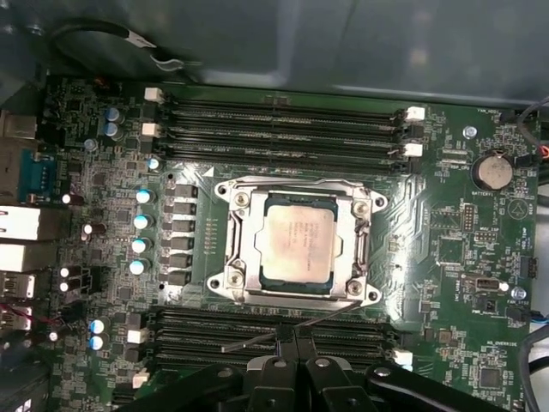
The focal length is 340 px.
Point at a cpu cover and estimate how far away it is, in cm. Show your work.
Pixel: (242, 249)
Edge pixels: (227, 237), (367, 247)
Size in pixels = sqrt((367 - 227)^2 + (247 - 237)^2) = 140 px
Physical size ≈ 8.2 cm
Depth = focal length * physical size / size in pixels = 340 * 8.2 / 140 = 19.9 cm
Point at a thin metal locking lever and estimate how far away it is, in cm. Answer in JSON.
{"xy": [250, 342], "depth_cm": 19.7}
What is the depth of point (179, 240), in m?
0.197
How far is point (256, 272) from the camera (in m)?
0.195
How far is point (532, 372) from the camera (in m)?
0.204
